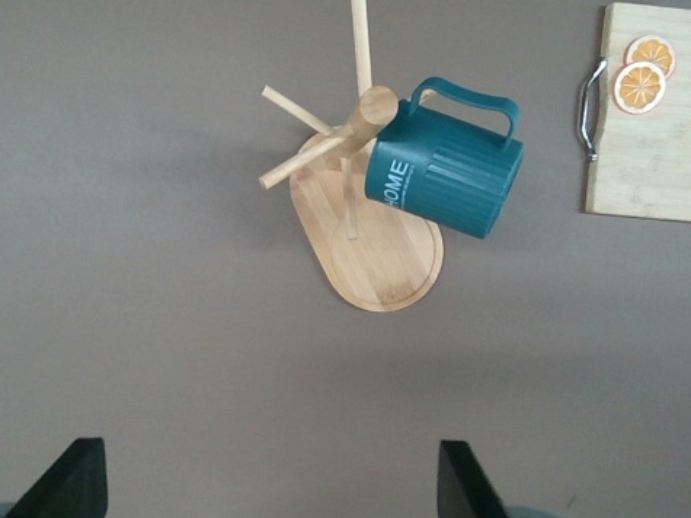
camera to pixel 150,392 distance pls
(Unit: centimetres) In this image, the depth of pixel 150,392 is roughly 63.0 cm.
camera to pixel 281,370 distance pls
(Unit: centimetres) In this image, the depth of pixel 281,370 is roughly 64.7 cm.
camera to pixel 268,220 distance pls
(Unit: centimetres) In this image, the depth of pixel 268,220 is roughly 63.6 cm.
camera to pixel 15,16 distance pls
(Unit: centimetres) In this image, the depth of pixel 15,16 is roughly 58.8 cm.
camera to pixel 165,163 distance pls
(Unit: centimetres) In this image, the depth of pixel 165,163 is roughly 61.7 cm.
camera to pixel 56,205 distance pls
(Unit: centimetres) In this image, the depth of pixel 56,205 is roughly 60.5 cm.
